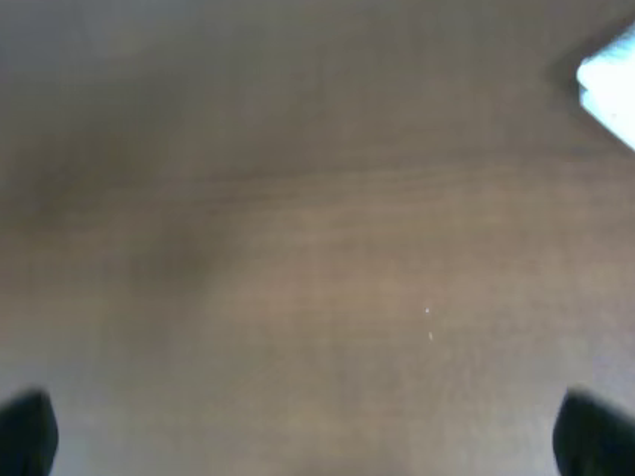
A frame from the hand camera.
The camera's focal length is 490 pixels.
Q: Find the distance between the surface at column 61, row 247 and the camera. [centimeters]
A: 43.1cm
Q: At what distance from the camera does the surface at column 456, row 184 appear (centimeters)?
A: 37.4cm
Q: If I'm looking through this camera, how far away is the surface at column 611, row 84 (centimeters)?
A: 34.6cm
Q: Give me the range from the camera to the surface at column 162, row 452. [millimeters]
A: 352mm
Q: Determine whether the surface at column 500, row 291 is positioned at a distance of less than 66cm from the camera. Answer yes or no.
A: yes
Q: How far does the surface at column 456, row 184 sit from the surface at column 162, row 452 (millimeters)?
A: 294mm
